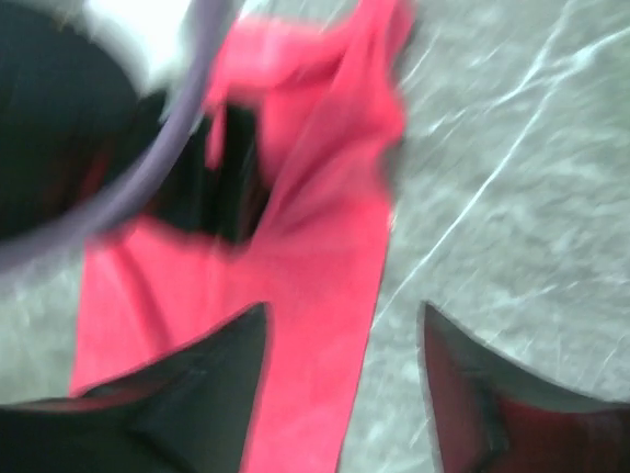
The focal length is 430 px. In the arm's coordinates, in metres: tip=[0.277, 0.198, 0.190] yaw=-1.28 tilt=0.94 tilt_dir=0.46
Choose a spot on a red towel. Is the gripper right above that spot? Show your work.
Red towel: pixel (160, 285)
Going straight down, the gripper lands at: (407, 297)
Error right in the image ≈ -0.214 m
Error up in the image ≈ 0.008 m
Image right, in the arm's axes = (cos(yaw), sin(yaw)) = (cos(-1.28), sin(-1.28)) = (0.287, -0.958)
Image up, in the arm's axes = (-sin(yaw), cos(yaw)) = (0.958, 0.287)
Move = error right × image right + error up × image up = -0.214 × (0.287, -0.958) + 0.008 × (0.958, 0.287) = (-0.054, 0.207) m
New position = tip + move = (0.277, 0.198) + (-0.054, 0.207) = (0.223, 0.405) m
Length of the move = √((-0.054)² + 0.207²) = 0.214 m
Lined up (within 0.02 m)? 0.214 ≥ 0.02, so no
